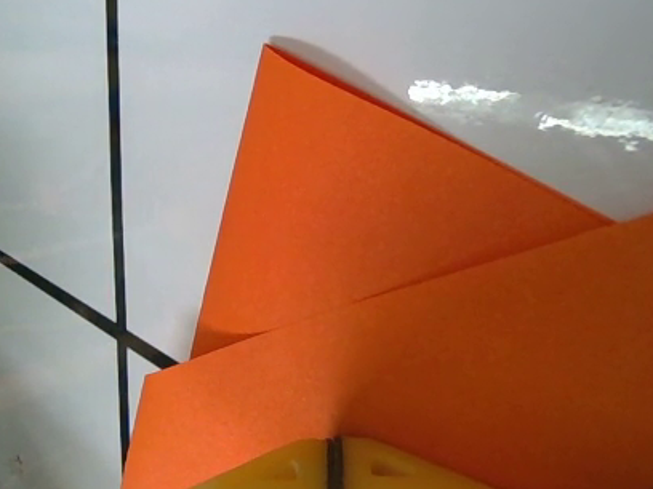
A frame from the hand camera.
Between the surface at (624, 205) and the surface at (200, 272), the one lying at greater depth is the surface at (200, 272).
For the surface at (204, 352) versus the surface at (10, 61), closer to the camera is the surface at (204, 352).
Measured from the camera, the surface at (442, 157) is 7 centimetres away.
